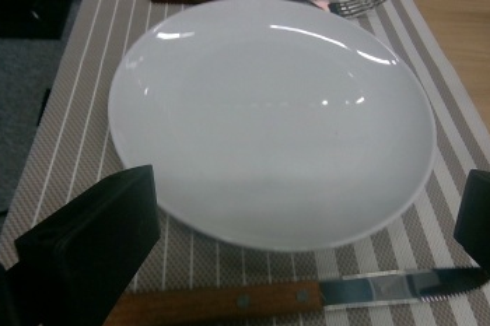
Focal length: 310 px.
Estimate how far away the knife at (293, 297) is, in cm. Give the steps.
Physical span: about 1.3 cm
Edge pixels: (292, 283), (295, 312)
Span in the image = sqrt((295 - 292)^2 + (312 - 283)^2) = 29 px
Depth = focal length * physical span / span in the image = 310 * 1.3 / 29 = 13.9 cm
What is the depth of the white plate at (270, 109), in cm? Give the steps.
Physical span: about 19.3 cm
Edge pixels: (111, 125), (433, 125)
Span in the image = 433 - 111 = 322 px
Depth = focal length * physical span / span in the image = 310 * 19.3 / 322 = 18.6 cm
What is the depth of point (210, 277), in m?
0.148
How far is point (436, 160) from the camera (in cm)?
20.6
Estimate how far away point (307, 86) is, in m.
0.221
